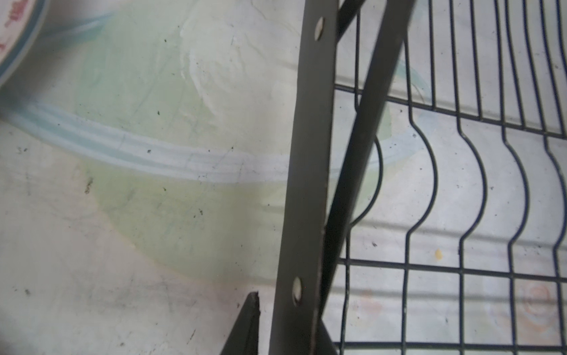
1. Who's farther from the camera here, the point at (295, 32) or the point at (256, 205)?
The point at (295, 32)
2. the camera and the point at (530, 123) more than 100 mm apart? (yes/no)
Yes
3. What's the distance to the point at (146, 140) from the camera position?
128 mm
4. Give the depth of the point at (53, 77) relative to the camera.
122 mm
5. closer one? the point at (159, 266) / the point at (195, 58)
The point at (159, 266)
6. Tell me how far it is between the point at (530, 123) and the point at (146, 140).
282 mm
